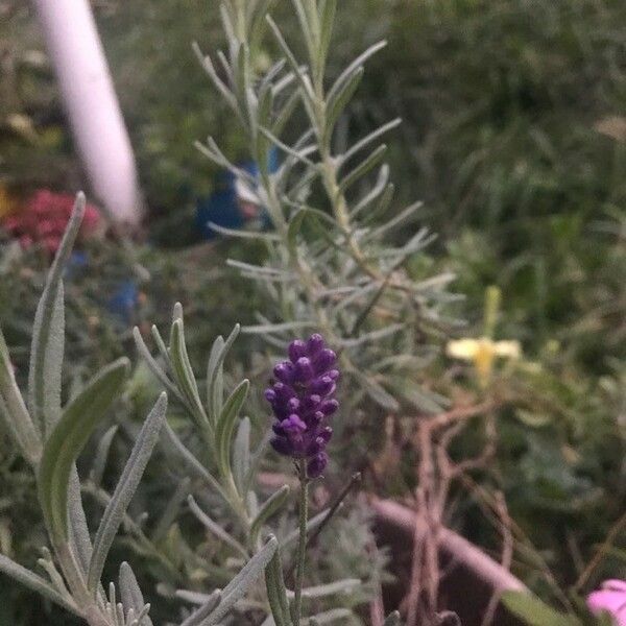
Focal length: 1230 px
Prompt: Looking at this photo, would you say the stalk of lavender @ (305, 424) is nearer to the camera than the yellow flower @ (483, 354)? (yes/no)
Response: yes

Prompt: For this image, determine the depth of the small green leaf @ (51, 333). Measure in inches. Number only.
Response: 9.0

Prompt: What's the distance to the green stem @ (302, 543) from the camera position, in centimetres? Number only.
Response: 25.1

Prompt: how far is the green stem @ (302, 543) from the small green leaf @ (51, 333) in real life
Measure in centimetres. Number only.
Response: 6.7

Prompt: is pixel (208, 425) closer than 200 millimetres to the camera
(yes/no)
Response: no

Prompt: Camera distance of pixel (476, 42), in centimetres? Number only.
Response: 70.1

